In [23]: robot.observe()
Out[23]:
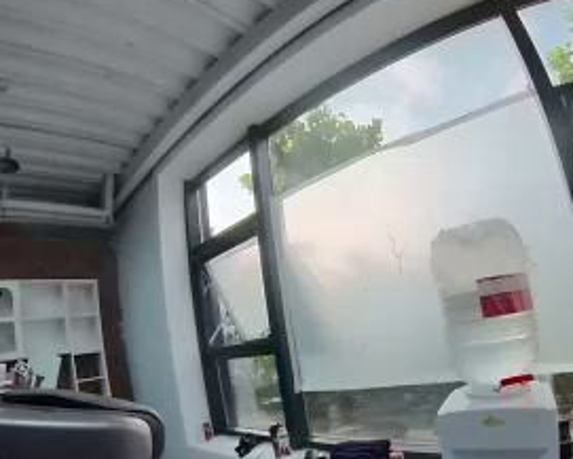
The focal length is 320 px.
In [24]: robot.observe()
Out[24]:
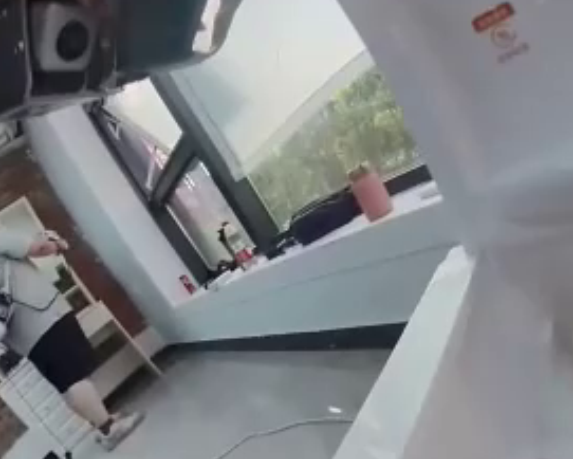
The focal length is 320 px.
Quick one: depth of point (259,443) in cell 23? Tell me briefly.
About 1.82 m from the camera.
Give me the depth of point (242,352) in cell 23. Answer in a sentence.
I'd estimate 2.22 m.
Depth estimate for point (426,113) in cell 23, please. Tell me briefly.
About 1.62 m from the camera.
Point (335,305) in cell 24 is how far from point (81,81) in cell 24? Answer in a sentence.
That's roughly 0.91 m.
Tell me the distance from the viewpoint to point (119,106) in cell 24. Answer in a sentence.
It's 2.14 m away.
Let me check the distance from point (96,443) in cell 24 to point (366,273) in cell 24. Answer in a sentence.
The distance is about 2.15 m.
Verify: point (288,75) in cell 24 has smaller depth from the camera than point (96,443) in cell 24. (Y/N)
Y.
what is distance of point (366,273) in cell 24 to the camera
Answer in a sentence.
The camera is 0.83 m from point (366,273) in cell 24.
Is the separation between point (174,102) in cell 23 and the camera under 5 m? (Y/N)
Y.
